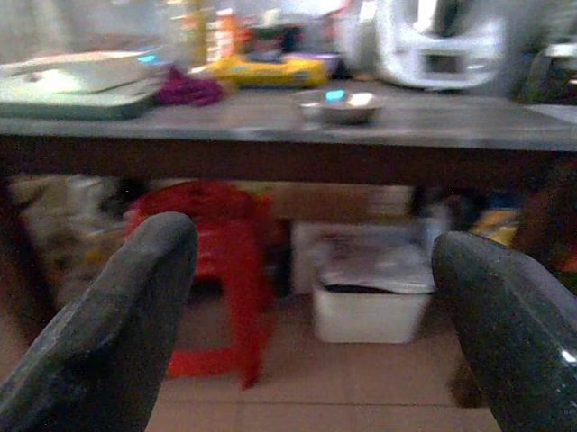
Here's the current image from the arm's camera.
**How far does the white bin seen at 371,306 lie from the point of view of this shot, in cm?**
98.9

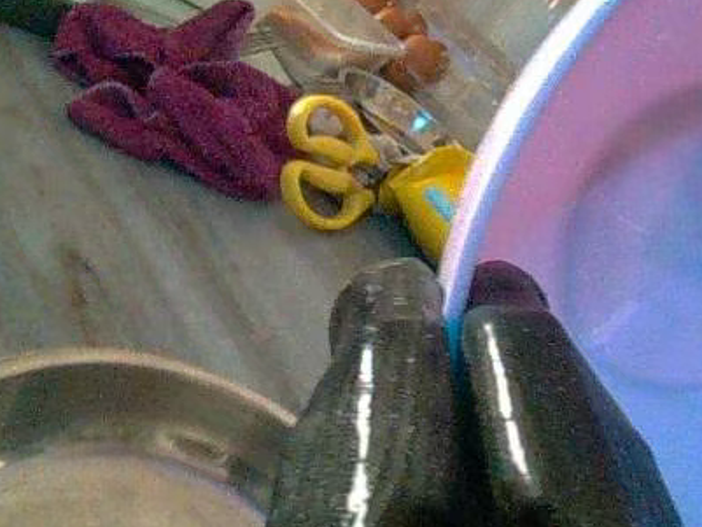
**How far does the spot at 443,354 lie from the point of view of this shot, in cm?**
7.3

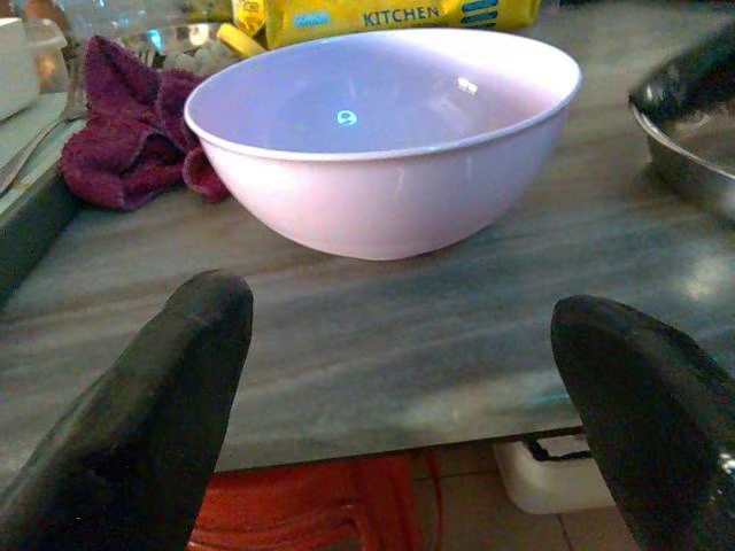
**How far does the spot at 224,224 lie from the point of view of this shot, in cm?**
21.8

